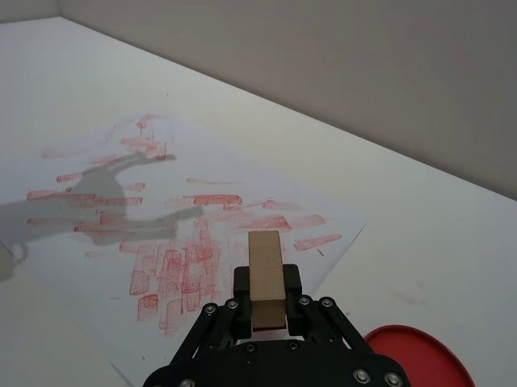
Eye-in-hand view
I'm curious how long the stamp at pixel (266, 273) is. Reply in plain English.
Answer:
Around 2.0 in long.
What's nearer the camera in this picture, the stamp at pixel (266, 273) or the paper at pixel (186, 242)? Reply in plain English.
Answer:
Looks like the stamp.
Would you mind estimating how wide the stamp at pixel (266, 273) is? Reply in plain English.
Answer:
It measures about 0.7 in.
